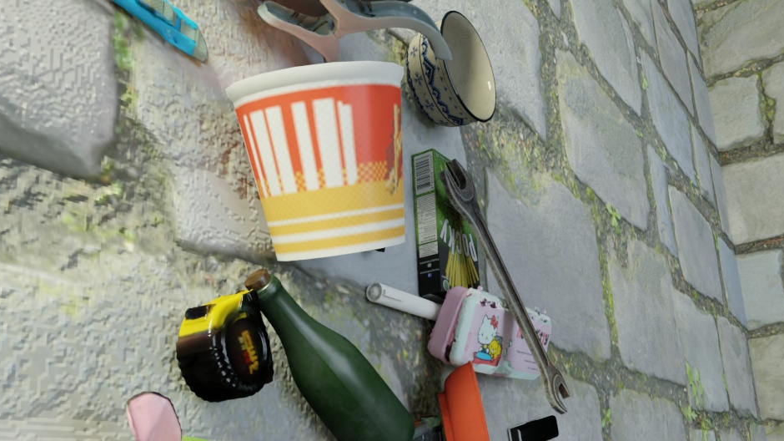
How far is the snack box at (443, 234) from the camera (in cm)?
77.5
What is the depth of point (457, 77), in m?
0.771
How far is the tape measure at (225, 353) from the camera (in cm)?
48.1
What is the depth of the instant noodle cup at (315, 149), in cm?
54.9
